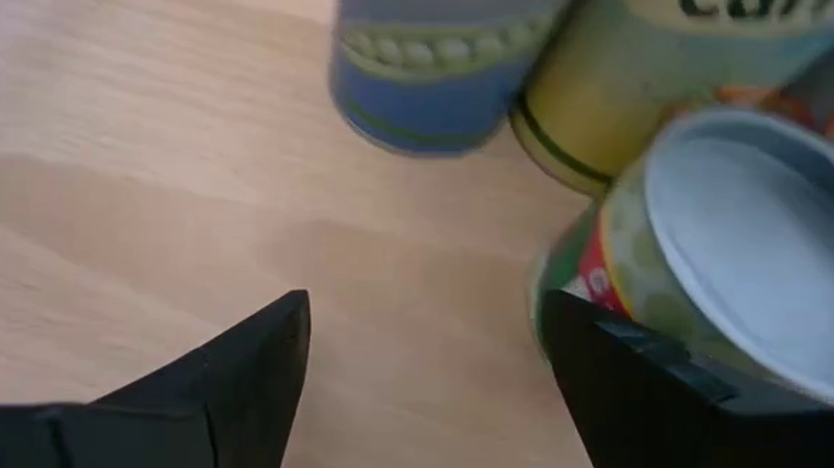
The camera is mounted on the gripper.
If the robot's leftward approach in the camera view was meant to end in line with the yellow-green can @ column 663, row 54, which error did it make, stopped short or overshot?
overshot

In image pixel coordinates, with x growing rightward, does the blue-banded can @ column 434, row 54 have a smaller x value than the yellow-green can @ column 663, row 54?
yes

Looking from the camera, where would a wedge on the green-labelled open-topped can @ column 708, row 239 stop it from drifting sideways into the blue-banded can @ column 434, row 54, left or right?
left

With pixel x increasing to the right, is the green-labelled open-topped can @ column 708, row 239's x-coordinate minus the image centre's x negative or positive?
positive

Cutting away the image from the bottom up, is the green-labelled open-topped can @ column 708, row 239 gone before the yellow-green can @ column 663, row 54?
yes

